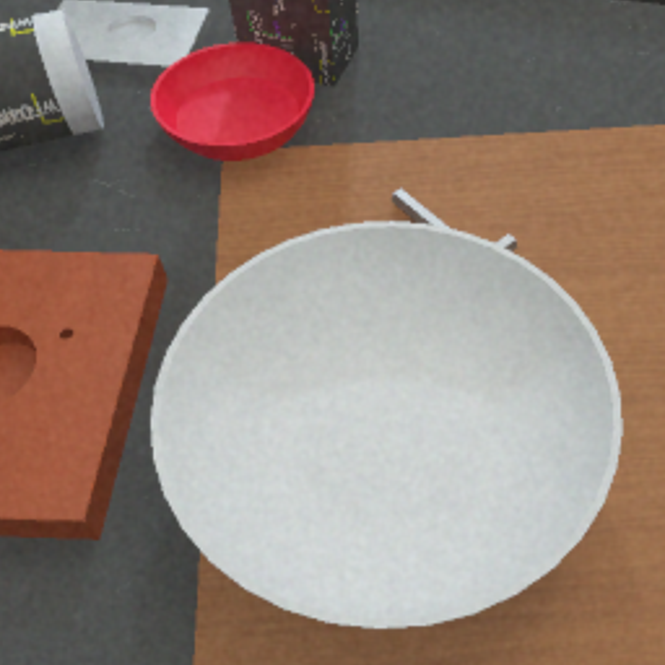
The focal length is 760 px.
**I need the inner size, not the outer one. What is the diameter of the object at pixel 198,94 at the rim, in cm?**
8.4 centimeters.

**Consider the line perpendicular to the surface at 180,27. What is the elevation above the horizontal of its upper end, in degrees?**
90°.

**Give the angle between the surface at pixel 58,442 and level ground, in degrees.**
0°.

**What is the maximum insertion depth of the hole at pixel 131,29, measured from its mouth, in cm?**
0.4 centimeters.

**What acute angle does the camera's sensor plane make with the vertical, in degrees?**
54°.

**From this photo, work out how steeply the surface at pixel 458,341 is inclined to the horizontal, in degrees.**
29°.

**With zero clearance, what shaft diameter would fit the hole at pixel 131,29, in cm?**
3.0 centimeters.

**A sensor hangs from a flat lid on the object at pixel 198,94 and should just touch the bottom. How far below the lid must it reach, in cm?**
1.6 centimeters.

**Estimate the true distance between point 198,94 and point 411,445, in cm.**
25.6 centimeters.

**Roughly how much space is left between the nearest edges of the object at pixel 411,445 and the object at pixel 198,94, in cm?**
9.1 centimeters.

